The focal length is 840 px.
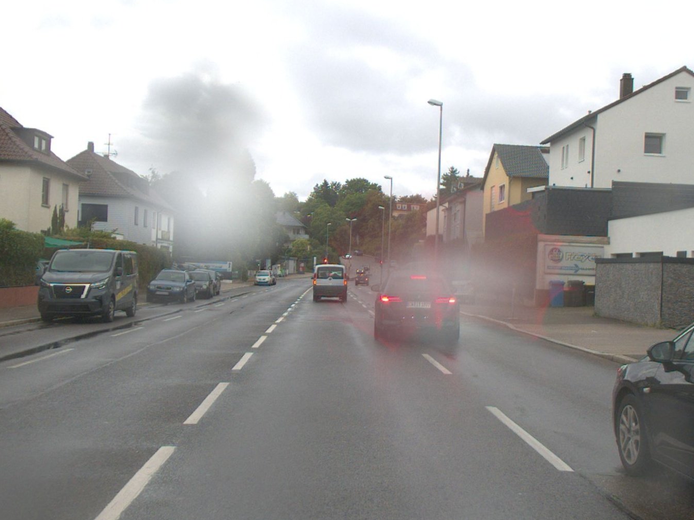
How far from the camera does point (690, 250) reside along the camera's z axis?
27.9 m

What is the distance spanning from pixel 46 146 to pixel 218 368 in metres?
41.7

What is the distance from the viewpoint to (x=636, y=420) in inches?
254

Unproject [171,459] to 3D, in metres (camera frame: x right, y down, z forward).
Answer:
(-1.43, 1.54, 6.77)

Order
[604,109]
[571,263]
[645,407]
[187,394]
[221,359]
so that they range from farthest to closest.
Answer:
[604,109] → [571,263] → [221,359] → [187,394] → [645,407]

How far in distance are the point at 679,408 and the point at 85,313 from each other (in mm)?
18826

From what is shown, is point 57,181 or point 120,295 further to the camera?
point 57,181

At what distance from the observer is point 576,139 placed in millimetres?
47089

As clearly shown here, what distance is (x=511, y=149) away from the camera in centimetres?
6952

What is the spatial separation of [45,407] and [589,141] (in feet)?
131

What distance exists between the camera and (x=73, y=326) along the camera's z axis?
72.4 feet

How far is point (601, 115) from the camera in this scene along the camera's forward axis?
43.4 metres

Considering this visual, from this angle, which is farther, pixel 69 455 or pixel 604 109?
pixel 604 109

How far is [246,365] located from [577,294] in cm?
2470

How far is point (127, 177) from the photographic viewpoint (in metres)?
69.8

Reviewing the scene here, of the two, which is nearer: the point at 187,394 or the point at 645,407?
the point at 645,407

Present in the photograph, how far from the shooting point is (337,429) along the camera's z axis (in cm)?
807

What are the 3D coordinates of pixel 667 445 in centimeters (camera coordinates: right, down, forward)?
(227, 125, 591)

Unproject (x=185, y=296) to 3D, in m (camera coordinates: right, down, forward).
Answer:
(-7.33, 1.61, 37.92)

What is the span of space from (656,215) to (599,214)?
4.95m

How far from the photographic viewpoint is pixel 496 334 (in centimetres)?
2139

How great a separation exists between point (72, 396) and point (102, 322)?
14383mm

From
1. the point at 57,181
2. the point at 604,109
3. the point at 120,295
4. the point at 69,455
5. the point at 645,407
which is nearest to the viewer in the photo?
the point at 645,407
